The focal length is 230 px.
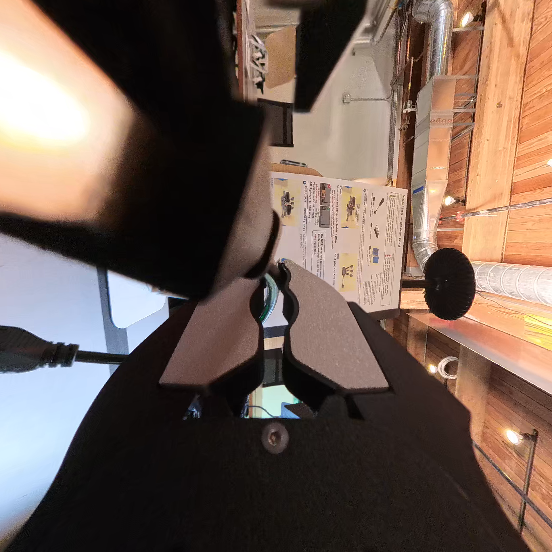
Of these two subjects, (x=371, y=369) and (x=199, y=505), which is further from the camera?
(x=371, y=369)

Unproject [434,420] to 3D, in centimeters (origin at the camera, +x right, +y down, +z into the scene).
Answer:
(3.8, 3.5, 5.6)

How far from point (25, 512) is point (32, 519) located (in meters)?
0.370

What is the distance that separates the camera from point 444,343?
355.3 centimetres

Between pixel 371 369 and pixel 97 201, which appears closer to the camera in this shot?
pixel 97 201

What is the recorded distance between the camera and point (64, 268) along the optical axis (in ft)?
0.955

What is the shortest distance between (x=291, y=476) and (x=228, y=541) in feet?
0.044

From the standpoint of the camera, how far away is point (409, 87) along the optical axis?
3.304 m

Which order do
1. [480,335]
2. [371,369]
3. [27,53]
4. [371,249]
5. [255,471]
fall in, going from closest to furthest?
[27,53], [255,471], [371,369], [371,249], [480,335]

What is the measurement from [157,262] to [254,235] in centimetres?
3.0

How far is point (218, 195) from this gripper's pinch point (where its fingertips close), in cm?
10.9

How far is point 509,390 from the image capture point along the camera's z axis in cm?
250.4

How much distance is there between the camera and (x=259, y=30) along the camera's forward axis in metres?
4.207

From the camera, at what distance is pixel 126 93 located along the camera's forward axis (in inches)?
1.08

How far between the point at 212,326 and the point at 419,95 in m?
3.995

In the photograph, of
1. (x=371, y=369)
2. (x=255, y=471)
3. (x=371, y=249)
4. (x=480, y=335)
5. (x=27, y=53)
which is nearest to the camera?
(x=27, y=53)

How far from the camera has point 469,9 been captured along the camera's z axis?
306.6 centimetres

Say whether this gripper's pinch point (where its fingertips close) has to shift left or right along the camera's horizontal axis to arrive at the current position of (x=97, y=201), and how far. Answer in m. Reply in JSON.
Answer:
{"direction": "left", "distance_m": 0.022}

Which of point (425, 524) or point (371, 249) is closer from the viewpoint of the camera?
point (425, 524)

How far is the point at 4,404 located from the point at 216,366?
12.37 inches

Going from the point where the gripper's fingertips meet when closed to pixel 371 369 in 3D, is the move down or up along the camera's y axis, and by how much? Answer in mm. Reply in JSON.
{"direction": "down", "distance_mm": 36}

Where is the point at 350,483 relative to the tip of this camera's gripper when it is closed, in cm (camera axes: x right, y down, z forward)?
(1.4, 4.7, -10.1)

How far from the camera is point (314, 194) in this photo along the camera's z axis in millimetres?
433

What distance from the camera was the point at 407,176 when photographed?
4322 millimetres

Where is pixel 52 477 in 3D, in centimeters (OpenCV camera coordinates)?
(-26.8, 24.2, 27.8)

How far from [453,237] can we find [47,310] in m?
4.329

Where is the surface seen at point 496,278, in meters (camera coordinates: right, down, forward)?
(1.732, 0.019, 1.818)
